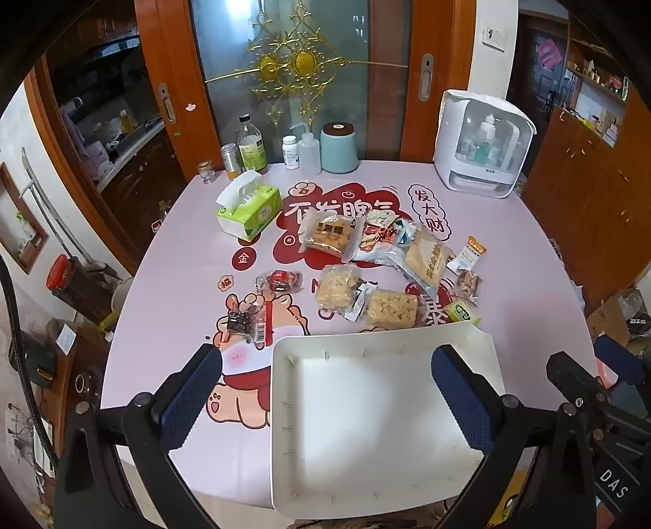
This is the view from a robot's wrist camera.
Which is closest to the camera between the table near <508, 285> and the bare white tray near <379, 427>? the bare white tray
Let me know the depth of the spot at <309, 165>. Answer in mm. 674 millimetres
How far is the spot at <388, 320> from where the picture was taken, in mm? 398 millimetres
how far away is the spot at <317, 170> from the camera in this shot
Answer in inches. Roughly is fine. 27 inches
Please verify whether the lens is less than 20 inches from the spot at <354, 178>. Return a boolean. false
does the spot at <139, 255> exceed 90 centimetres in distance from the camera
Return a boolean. true
